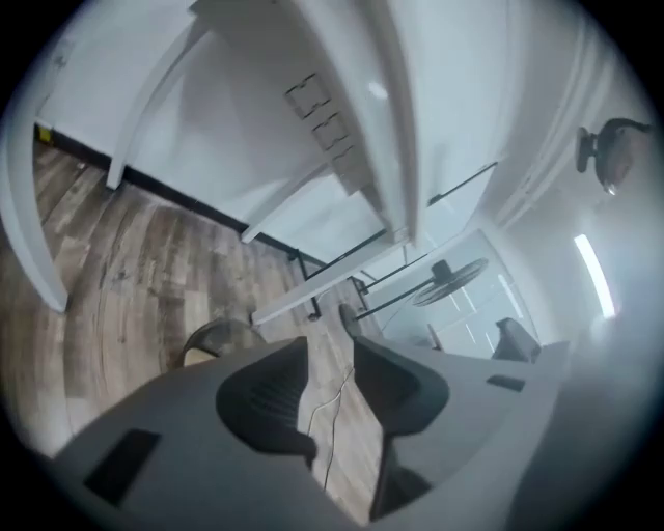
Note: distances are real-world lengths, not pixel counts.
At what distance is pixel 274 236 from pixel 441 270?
1505 millimetres

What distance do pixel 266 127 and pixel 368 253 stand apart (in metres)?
0.669

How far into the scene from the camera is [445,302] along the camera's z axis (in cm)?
221.5

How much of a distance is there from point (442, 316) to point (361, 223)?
2162 millimetres

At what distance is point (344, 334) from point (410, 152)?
4.868 feet

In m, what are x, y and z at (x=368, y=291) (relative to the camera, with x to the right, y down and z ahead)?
(0.691, 0.539, 2.850)

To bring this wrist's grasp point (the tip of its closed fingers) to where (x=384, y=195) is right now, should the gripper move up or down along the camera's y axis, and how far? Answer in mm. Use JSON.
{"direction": "up", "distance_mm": 179}

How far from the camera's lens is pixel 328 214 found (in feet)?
3.621

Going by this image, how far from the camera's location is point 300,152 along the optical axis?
2.156ft

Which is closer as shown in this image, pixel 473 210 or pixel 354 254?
pixel 354 254

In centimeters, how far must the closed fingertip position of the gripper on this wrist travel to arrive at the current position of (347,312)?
164.1

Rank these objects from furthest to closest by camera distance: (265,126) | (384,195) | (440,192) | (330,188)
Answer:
(440,192), (330,188), (265,126), (384,195)

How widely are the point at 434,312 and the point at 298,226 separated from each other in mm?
2516

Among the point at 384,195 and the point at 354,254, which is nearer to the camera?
the point at 384,195

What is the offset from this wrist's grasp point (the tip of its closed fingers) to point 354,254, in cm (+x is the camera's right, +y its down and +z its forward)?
(6.7, -8.3, 41.1)

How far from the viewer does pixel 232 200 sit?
2.371ft

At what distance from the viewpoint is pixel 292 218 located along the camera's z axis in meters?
1.007

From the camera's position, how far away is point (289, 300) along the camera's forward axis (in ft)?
1.967

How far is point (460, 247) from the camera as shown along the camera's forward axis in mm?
2316

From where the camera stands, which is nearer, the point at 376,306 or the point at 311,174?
the point at 311,174

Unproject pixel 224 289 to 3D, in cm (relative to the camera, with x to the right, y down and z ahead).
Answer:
(-50.8, 12.6, 64.4)

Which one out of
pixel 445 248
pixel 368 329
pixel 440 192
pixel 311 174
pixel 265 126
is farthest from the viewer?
pixel 445 248

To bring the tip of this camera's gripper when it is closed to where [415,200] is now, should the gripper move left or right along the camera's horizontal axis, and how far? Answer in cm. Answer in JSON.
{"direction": "right", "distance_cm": 16.0}

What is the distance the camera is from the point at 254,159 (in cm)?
59.7

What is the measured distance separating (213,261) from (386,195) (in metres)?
0.798

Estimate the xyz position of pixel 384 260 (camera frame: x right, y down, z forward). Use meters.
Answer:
(0.836, -0.041, 2.412)

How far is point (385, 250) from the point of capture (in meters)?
0.478
